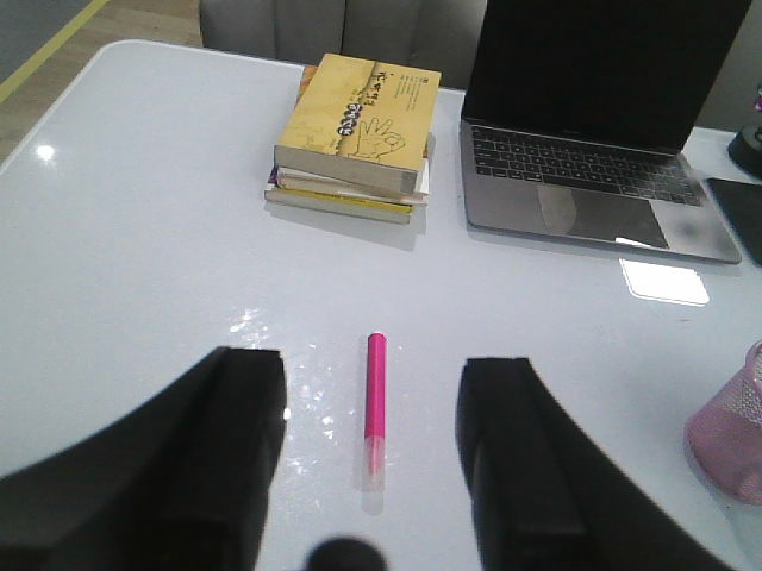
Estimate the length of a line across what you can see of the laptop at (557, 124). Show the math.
Actual span ≈ 29.8 cm
Endpoints: (461, 121), (690, 129)
Span in the image = √((690 − 461)² + (129 − 121)²) = 229 px
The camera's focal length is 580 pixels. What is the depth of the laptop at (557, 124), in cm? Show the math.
Depth = focal length × actual span ÷ span in the image = 580 × 29.8 ÷ 229 = 75.5 cm
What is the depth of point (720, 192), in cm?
74.2
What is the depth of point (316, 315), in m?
0.508
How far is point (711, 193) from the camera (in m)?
0.743
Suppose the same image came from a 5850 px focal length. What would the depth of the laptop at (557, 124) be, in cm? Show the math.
Depth = focal length × actual span ÷ span in the image = 5850 × 29.8 ÷ 229 = 761.3 cm
